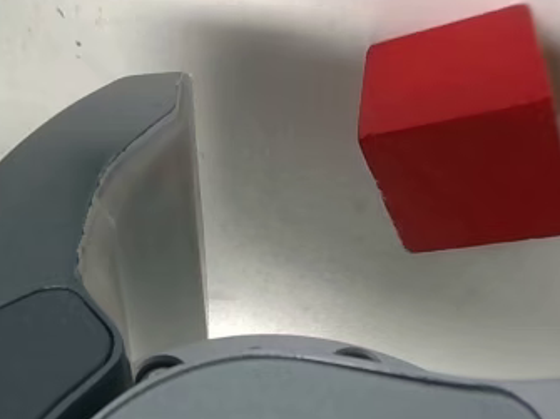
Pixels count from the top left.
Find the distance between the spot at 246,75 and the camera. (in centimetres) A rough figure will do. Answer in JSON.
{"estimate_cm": 19}

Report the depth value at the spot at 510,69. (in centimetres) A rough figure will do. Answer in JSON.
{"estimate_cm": 14}

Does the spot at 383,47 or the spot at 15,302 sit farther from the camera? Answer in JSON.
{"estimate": "spot at 383,47"}

